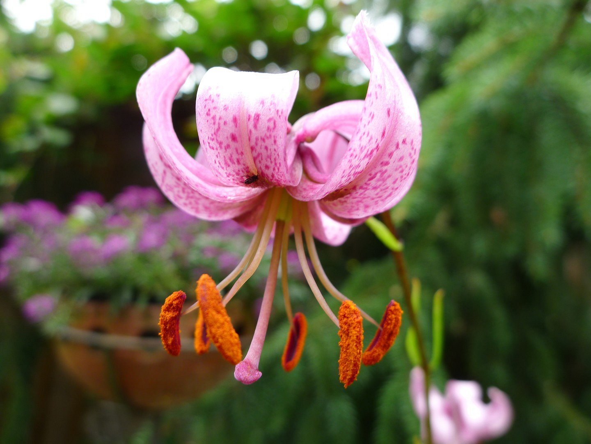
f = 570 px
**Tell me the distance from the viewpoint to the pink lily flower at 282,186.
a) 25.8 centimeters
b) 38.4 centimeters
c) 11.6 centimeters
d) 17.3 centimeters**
c) 11.6 centimeters

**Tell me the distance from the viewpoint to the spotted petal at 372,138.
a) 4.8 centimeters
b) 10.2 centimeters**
b) 10.2 centimeters

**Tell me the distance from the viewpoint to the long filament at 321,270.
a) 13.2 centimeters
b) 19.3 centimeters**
a) 13.2 centimeters

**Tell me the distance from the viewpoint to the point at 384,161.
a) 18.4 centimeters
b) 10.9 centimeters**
b) 10.9 centimeters

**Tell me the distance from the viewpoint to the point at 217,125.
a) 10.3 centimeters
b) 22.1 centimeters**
a) 10.3 centimeters

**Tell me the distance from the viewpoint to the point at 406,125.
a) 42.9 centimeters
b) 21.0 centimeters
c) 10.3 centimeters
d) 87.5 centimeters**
c) 10.3 centimeters

